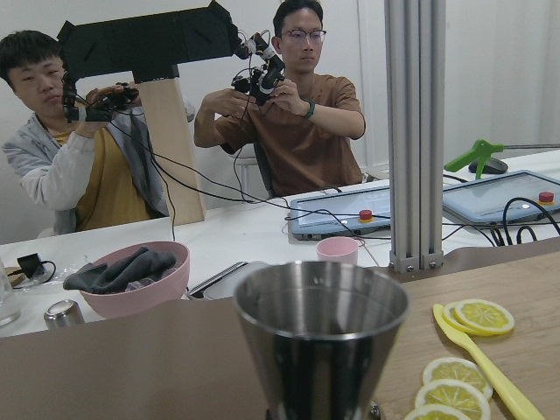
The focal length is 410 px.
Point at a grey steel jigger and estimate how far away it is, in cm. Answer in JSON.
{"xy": [359, 306], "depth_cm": 21.3}
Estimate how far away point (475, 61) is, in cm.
243.8
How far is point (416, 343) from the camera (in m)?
0.415
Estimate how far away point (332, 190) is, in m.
1.229
